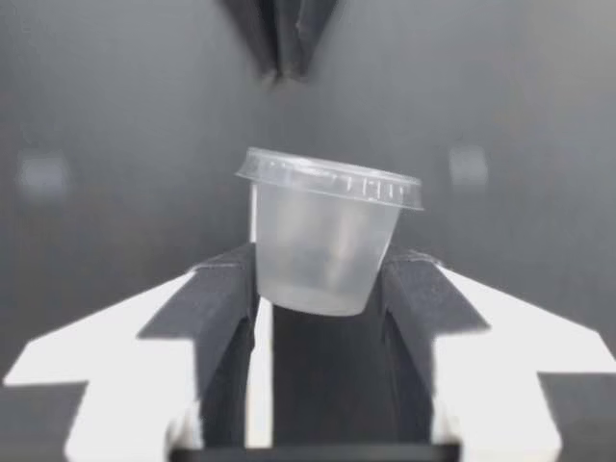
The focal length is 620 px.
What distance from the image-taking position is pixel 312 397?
24.3cm

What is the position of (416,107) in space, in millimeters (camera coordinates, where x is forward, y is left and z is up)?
(323, -47, 63)

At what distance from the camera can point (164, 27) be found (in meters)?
0.350

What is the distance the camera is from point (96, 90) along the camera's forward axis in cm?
32.8

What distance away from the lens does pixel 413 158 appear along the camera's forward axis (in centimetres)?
30.5

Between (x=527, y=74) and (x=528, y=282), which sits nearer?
(x=528, y=282)

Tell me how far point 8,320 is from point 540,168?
25.4cm

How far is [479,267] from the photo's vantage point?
0.276 meters

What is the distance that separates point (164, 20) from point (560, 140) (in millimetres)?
229

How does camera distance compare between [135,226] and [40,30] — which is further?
[40,30]

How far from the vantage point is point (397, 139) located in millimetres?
311

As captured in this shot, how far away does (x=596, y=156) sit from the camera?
0.307 m

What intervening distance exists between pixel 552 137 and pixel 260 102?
0.498 ft

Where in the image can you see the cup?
(327, 242)

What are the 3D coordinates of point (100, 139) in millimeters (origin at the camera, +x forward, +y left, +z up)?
(311, 115, 45)

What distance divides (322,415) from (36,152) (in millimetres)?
194

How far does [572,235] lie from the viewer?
0.931 feet
